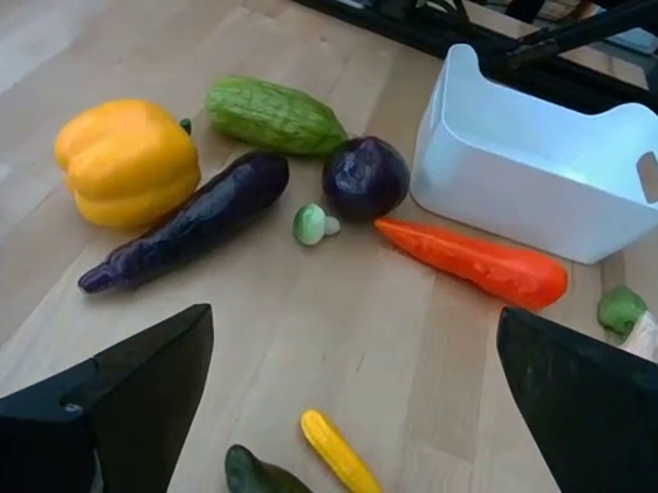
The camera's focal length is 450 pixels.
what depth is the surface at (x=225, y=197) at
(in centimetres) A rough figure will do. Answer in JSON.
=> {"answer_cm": 29}
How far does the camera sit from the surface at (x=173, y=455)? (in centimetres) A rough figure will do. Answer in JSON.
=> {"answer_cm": 8}
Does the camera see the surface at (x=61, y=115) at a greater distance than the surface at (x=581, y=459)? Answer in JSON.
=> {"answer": true}
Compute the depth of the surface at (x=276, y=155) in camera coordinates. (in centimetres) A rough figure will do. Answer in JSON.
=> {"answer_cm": 33}
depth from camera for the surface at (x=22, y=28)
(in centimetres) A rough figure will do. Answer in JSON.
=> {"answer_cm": 39}
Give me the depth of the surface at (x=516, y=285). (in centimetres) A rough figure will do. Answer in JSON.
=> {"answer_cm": 33}
